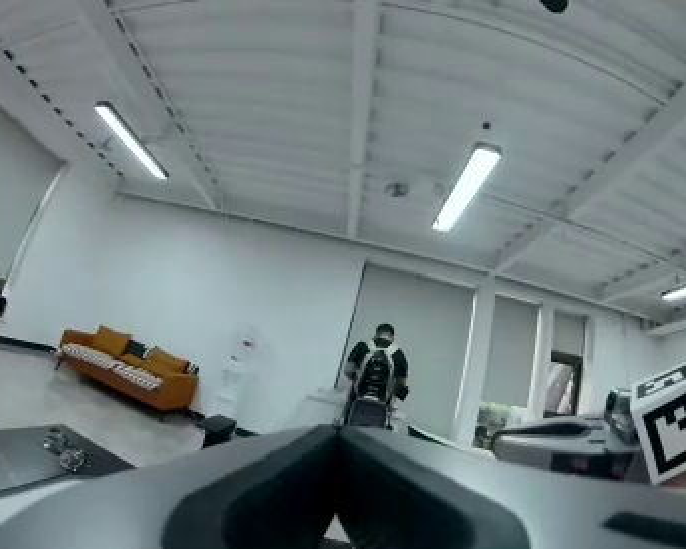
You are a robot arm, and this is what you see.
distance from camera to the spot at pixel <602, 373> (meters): 3.6
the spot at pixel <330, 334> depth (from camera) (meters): 3.7
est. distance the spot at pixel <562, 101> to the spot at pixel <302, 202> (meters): 2.9
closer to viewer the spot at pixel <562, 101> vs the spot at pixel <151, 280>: spot at pixel <562, 101>
